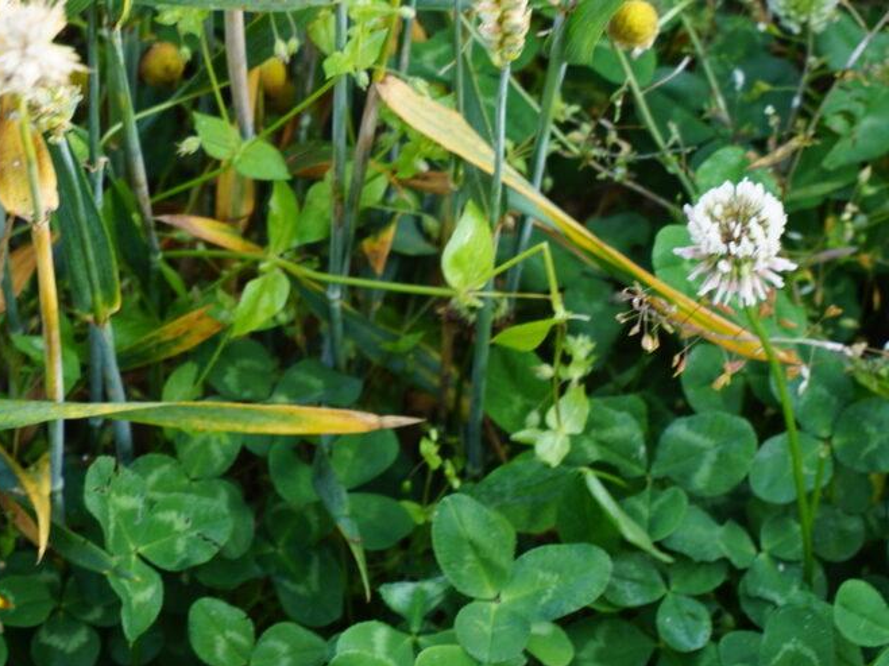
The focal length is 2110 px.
The estimated width of the white clover flower head seen at x=737, y=241 is 21 mm.
The 3D distance between the green stem seen at x=487, y=308 and the white clover flower head seen at x=737, y=241 comes to 61 mm.
